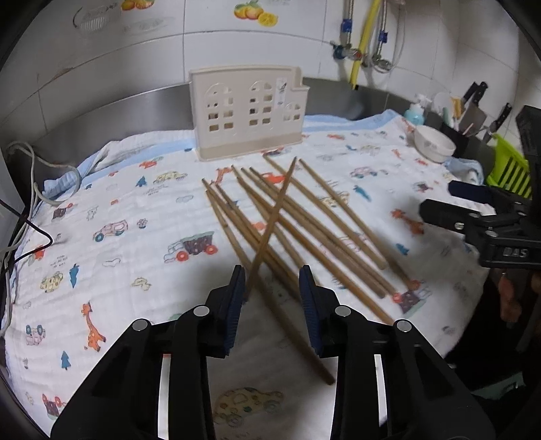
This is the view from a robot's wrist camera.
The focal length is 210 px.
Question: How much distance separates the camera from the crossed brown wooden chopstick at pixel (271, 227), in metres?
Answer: Estimated at 0.212 metres.

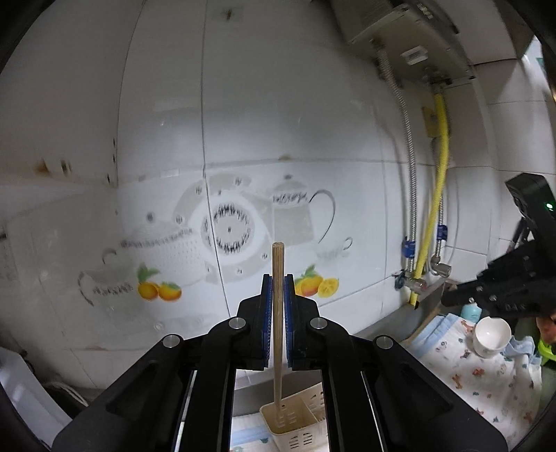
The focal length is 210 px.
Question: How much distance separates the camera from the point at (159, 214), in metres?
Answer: Estimated at 0.245 metres.

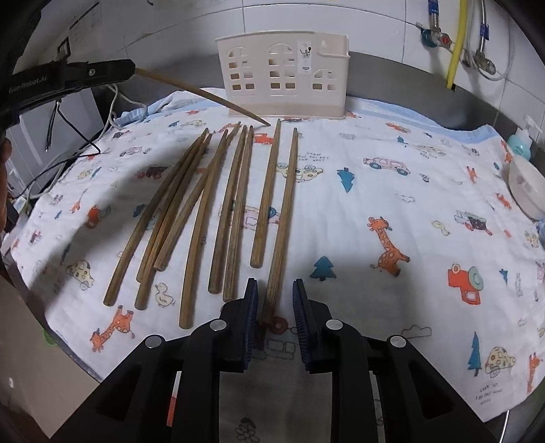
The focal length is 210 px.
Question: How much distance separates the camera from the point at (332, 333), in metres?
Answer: Estimated at 0.067 metres.

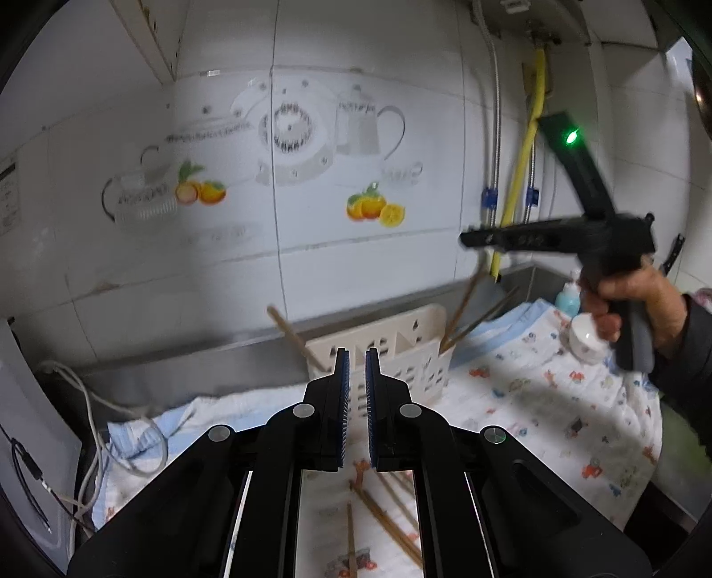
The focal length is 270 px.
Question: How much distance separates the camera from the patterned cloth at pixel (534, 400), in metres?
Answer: Estimated at 0.361 metres.

